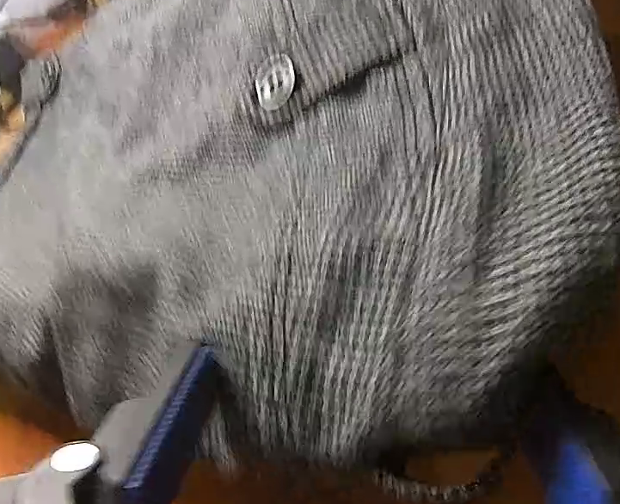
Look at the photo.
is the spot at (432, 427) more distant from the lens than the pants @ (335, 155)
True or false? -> False.
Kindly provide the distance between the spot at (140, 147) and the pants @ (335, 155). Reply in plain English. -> About 108 mm, straight-line.
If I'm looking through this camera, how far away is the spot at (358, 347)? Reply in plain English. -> I'd say 108 mm.
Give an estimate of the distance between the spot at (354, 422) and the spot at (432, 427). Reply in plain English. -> Straight line: 17 mm.
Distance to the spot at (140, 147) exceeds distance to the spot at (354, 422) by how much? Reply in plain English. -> About 110 mm.
